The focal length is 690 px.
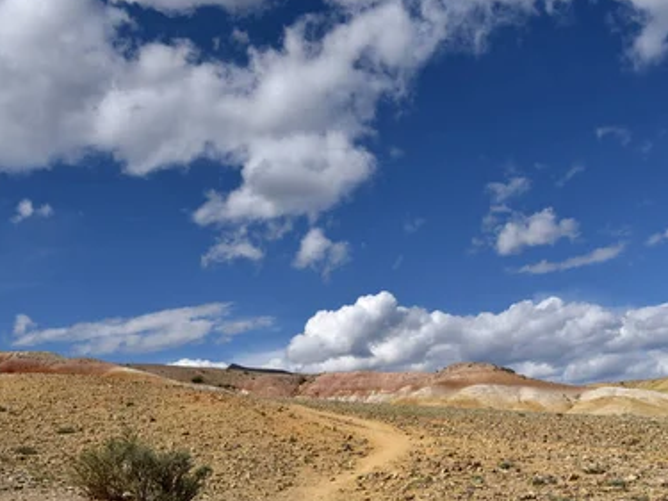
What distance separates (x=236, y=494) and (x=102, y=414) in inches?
362

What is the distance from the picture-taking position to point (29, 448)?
19208mm

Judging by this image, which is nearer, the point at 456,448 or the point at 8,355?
the point at 456,448

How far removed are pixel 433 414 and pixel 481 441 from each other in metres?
12.0

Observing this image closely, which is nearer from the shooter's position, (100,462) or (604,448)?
(100,462)

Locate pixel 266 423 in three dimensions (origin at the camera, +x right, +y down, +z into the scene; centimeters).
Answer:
(-254, 643, 2537)

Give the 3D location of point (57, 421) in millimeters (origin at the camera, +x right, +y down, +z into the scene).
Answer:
(-9440, 5862, 22827)

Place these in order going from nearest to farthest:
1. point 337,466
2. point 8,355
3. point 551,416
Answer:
1. point 337,466
2. point 551,416
3. point 8,355

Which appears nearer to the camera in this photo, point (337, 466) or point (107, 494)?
point (107, 494)

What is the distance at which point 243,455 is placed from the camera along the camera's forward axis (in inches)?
824

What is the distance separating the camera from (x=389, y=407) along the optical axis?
4078 centimetres

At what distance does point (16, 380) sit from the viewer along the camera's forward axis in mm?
28058

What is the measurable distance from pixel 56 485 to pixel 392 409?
26143 mm

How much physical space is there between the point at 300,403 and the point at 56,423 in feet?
55.6

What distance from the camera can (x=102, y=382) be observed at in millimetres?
29829

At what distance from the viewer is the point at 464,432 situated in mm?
27106

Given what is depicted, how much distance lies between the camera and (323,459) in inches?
850

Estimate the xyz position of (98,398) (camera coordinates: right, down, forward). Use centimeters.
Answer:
(-928, 585, 2644)

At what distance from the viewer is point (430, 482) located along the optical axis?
691 inches

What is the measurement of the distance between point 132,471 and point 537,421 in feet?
77.4

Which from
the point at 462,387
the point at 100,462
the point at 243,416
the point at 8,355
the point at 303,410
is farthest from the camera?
the point at 462,387

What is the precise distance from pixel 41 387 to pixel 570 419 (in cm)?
2443

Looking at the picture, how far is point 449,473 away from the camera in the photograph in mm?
18200
